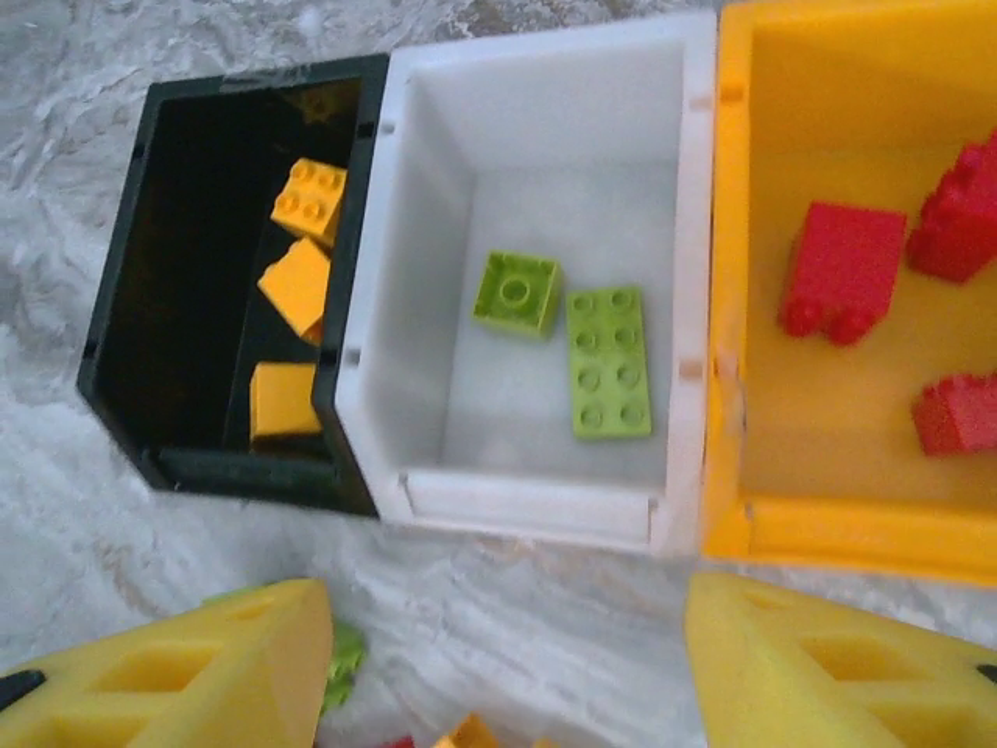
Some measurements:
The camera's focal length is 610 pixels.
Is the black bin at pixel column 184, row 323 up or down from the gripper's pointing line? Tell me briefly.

You'd move down.

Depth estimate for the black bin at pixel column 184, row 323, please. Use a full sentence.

The camera is 0.283 meters from the black bin at pixel column 184, row 323.

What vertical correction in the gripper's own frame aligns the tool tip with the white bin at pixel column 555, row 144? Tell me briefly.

The gripper should go 0.050 meters up.

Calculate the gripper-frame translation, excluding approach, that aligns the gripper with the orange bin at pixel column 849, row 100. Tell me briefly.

Go 0.127 meters right and 0.069 meters up.

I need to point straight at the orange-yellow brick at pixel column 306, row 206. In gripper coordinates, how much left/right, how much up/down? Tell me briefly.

It's 0.088 meters left and 0.024 meters up.

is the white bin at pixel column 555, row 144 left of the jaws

no

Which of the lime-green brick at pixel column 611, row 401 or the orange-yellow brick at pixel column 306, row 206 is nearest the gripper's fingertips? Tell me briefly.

Go with the lime-green brick.

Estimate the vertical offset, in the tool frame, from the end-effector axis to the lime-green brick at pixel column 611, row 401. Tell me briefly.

Go 0.044 meters down.

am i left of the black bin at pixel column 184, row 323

no

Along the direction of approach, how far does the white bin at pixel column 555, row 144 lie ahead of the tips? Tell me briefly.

0.216 meters more.

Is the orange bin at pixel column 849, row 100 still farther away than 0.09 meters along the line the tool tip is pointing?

yes

